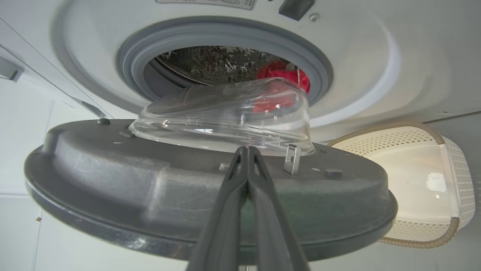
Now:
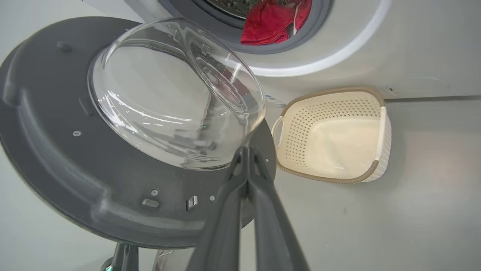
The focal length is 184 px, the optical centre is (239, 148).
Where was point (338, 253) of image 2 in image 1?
out of view
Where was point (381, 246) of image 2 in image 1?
out of view
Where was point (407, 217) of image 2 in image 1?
out of view
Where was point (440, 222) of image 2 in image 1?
out of view
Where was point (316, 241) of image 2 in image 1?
out of view
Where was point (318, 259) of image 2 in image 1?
out of view
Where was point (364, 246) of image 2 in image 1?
out of view
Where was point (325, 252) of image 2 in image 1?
out of view
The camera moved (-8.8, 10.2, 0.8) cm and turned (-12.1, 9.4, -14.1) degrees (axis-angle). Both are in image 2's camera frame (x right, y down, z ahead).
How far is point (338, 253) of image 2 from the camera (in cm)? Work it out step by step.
Match in image 1: out of view, so can't triangulate
Estimated depth: about 47.3 cm
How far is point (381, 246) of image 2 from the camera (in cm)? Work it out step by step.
Match in image 1: out of view, so can't triangulate
Estimated depth: about 40.3 cm
